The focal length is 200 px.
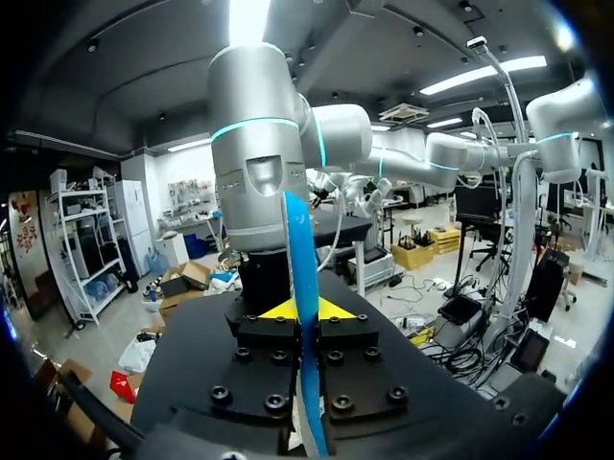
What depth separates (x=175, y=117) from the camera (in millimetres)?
3422

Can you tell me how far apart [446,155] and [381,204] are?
5.126 ft

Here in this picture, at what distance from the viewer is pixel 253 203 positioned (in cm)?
17.0

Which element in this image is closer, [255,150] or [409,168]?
[255,150]

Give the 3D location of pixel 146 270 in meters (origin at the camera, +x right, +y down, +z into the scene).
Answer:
(-3.178, 0.903, 2.947)

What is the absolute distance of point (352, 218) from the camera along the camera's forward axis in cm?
180.0

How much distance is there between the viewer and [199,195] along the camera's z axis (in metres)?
4.285

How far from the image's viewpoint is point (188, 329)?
1.698 feet

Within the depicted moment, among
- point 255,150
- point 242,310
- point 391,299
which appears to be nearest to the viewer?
point 255,150

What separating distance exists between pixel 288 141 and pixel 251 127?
0.121 feet

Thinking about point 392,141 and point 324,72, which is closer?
point 324,72

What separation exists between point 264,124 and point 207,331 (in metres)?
0.614

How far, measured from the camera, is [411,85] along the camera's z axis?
11.440ft

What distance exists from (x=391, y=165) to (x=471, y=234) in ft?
11.051

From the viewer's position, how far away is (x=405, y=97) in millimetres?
3906

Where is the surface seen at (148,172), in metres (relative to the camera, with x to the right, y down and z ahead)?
(-3.707, -1.216, 3.479)

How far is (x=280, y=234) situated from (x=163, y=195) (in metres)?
5.190

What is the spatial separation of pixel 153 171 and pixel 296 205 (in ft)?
17.603

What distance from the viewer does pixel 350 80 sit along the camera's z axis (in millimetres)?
3529

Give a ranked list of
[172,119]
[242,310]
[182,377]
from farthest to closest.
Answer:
[172,119] → [182,377] → [242,310]

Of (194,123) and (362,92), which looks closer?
(194,123)

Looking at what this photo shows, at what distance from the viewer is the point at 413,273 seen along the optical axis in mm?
2060

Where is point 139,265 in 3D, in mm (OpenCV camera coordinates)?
(-3195, 781, 2777)
